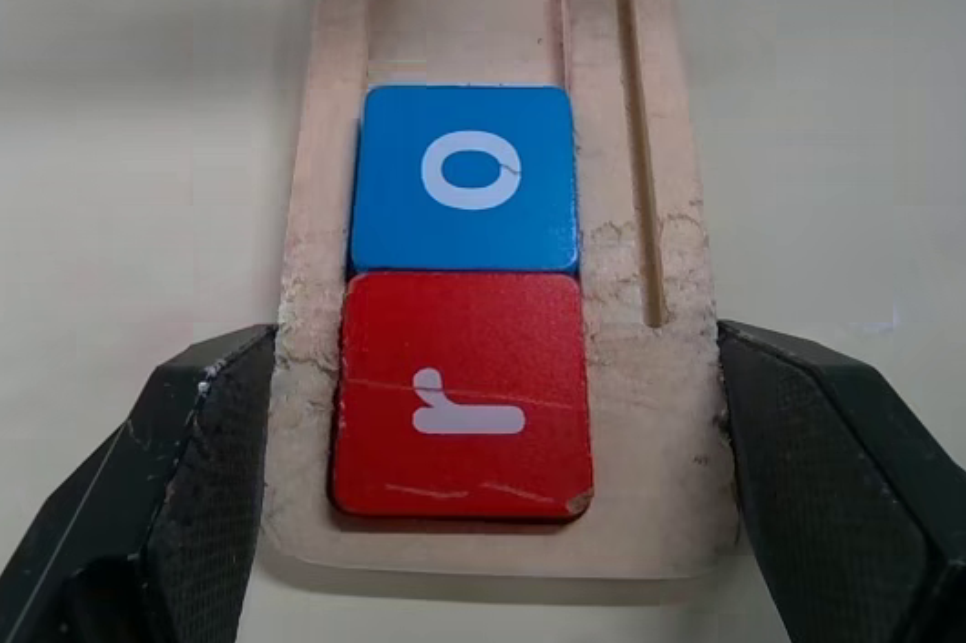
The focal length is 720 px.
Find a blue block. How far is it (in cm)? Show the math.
Location: (465, 166)
Endpoints: (358, 178), (575, 178)
Apparent size = 575 - 358 = 217 px
Real size ≈ 3.1 cm
Depth = focal length · real size / apparent size = 720 · 3.1 / 217 = 10.3 cm
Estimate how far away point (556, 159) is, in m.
0.106
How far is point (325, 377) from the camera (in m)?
0.097
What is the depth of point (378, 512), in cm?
8.8
